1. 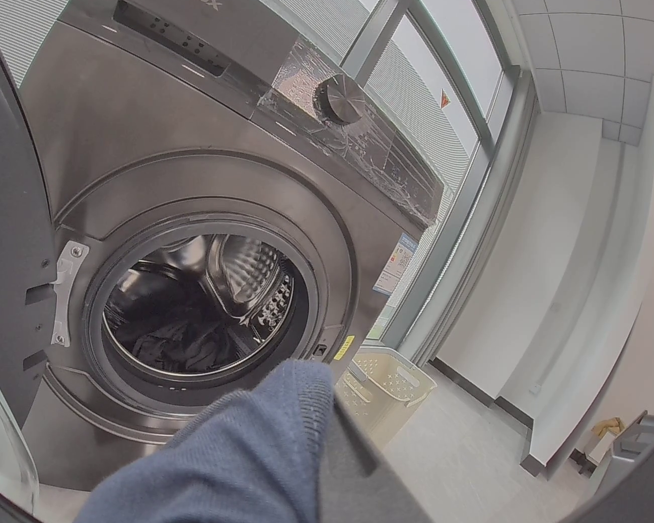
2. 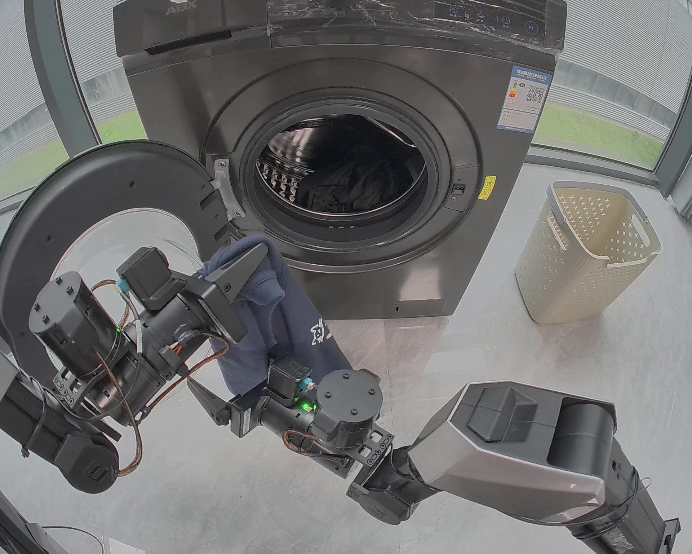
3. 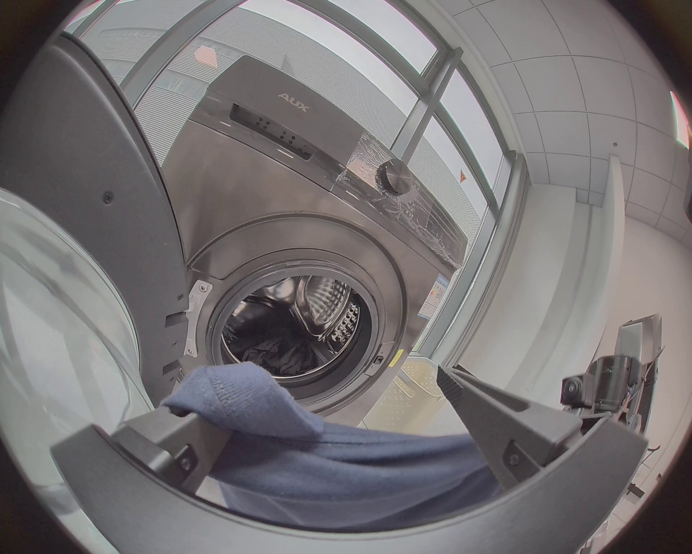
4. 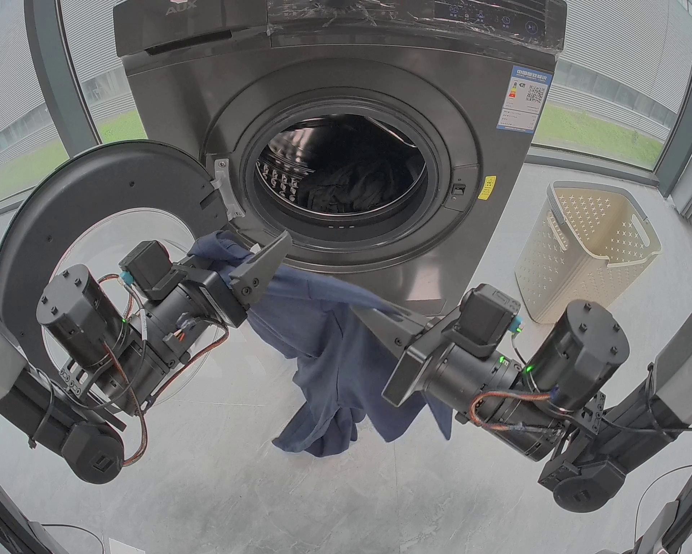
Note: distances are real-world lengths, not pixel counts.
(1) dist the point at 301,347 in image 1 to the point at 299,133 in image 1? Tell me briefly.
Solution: 0.318 meters or so.
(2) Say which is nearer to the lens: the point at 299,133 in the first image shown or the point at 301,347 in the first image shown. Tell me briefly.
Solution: the point at 299,133 in the first image shown
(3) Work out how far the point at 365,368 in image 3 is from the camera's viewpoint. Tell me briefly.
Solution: Close to 0.413 meters.
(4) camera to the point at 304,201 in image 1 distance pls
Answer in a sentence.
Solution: It's 0.315 meters away.
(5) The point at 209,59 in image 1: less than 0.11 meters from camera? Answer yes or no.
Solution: no
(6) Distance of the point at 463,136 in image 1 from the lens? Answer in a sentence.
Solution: The depth is 1.845 meters.
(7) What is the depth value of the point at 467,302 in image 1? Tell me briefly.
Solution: Roughly 2.320 meters from the viewpoint.
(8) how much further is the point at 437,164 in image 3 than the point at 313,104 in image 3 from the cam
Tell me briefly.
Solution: Around 1.067 meters deeper.
